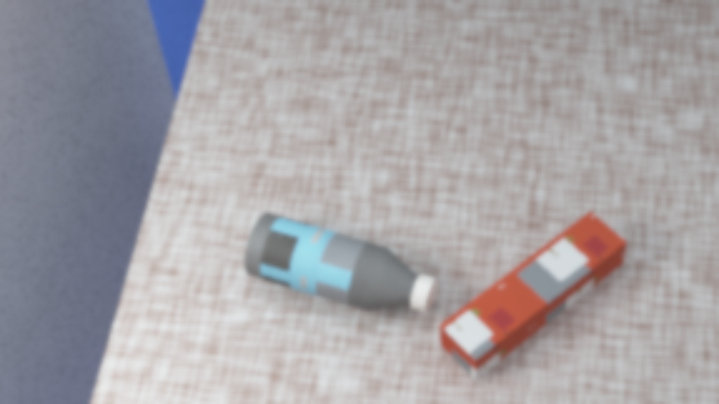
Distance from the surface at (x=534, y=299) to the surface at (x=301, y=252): 20 cm
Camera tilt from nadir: 36°
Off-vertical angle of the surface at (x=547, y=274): 90°
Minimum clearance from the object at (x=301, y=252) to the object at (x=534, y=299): 2 cm
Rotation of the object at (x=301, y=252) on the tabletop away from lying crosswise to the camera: 22°
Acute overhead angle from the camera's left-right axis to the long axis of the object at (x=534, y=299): 39°
